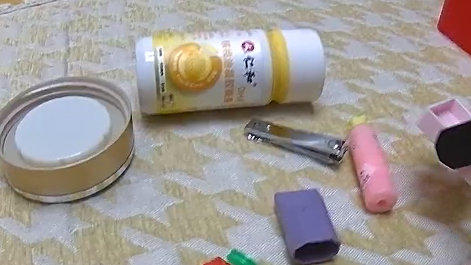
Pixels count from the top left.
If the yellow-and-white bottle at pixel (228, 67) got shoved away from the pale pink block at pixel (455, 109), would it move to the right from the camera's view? no
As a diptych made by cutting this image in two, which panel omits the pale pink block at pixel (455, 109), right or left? left
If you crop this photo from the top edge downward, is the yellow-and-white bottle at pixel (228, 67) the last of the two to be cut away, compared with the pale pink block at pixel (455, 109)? no
